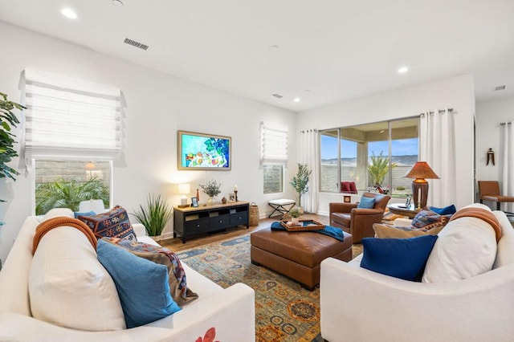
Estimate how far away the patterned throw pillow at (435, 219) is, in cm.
192.8
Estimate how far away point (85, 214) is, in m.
2.119
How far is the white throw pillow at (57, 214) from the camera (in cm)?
184.1
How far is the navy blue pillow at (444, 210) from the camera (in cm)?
227.0
